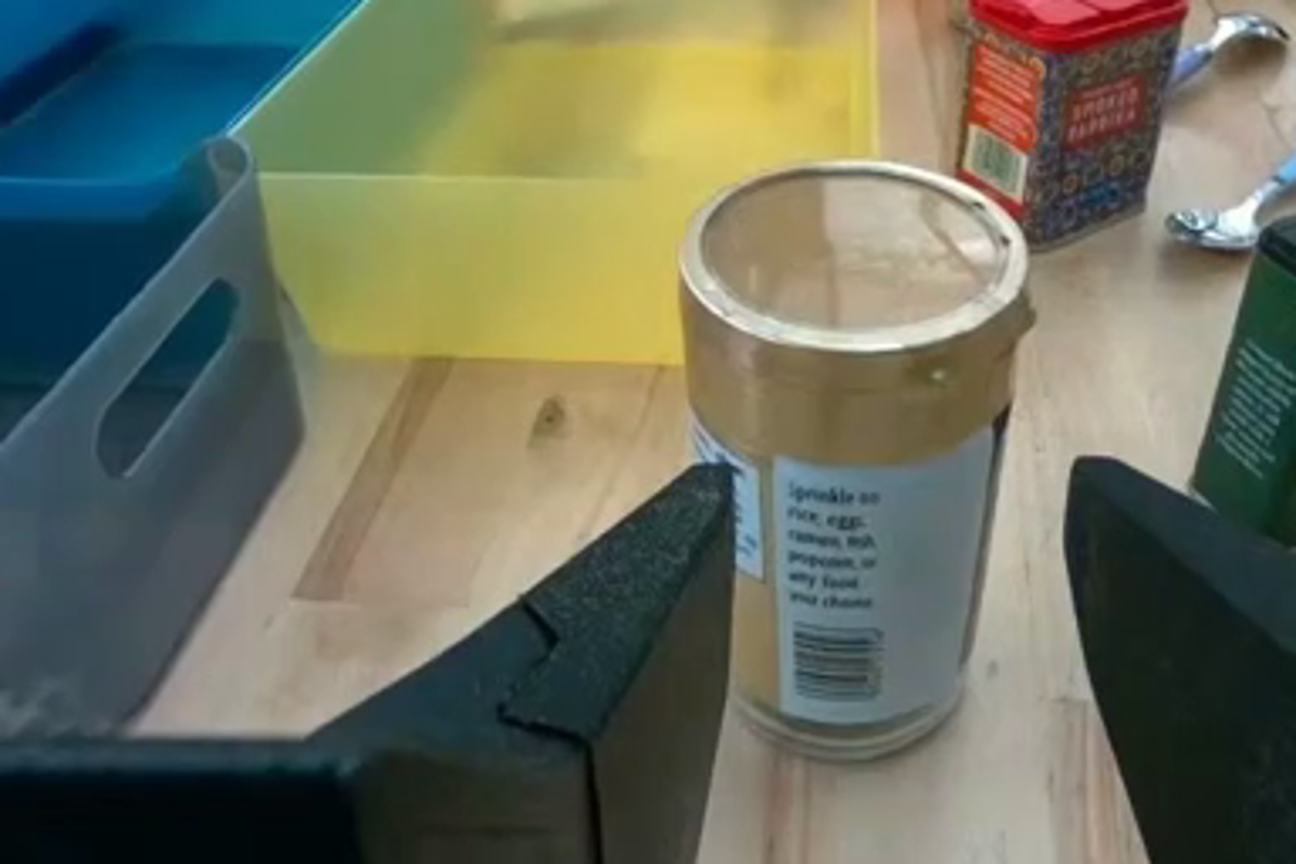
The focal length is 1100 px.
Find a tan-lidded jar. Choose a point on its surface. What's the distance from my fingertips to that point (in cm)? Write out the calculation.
Where the fingertips would meet: at (904, 506), depth ≈ 11.0 cm
Tan-lidded jar: at (855, 308), depth ≈ 17.3 cm
Forward = object depth − fingertip depth = 17.3 − 11.0 = 6.3 cm
Right of the fingertips ≈ -0.2 cm
Down from the fingertips ≈ -2.0 cm
Straight-line distance = √(forward² + right² + down²) = √(6.3² + (-0.2)² + (-2.0)²) = 6.6 cm
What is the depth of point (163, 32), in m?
0.52
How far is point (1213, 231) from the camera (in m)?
0.38
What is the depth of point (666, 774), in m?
0.08
